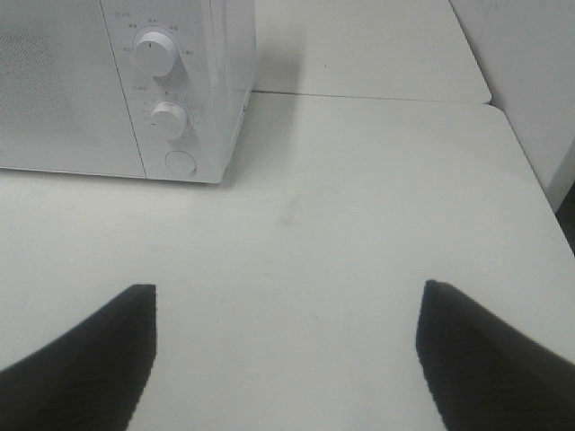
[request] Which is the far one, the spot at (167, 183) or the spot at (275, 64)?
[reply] The spot at (275, 64).
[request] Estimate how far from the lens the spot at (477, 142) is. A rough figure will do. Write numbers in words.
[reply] Six hundred forty-five millimetres.
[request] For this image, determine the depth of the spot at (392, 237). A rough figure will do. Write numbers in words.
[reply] Five hundred six millimetres.
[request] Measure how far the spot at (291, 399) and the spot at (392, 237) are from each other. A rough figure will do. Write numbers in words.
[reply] Two hundred thirteen millimetres.
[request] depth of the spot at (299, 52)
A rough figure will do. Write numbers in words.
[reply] Eight hundred thirty-one millimetres.
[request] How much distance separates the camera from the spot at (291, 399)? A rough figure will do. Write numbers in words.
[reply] Three hundred seventy-four millimetres.
